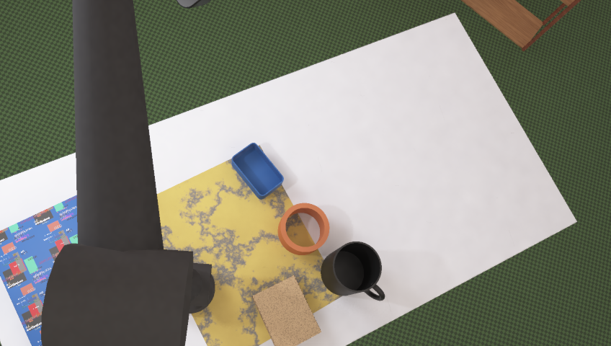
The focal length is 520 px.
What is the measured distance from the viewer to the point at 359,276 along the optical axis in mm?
1040

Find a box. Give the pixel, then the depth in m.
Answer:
(286, 313), 0.971 m

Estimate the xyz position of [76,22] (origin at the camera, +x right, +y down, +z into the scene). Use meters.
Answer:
(-0.192, -0.126, 0.438)

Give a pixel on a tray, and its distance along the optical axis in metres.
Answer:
(257, 171), 1.067 metres

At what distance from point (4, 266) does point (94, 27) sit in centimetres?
64.5

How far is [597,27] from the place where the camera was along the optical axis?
7.543ft

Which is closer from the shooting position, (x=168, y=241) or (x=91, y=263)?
(x=91, y=263)

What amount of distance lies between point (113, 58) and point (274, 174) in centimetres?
67.8

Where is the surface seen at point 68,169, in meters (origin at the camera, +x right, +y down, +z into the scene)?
(-0.459, -0.008, 1.013)

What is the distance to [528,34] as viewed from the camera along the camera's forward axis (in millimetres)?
2221

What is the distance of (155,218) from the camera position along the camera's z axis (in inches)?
13.58

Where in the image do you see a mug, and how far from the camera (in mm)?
[353,270], 1041 mm

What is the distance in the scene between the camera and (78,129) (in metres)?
0.374

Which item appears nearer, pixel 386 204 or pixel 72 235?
pixel 72 235

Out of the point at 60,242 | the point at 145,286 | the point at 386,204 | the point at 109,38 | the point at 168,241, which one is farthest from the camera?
the point at 386,204

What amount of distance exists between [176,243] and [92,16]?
0.637 meters

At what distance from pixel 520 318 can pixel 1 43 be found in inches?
82.38

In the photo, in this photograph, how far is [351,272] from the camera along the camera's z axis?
3.411 ft

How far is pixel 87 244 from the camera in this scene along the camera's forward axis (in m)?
0.318

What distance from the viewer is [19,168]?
1747 millimetres
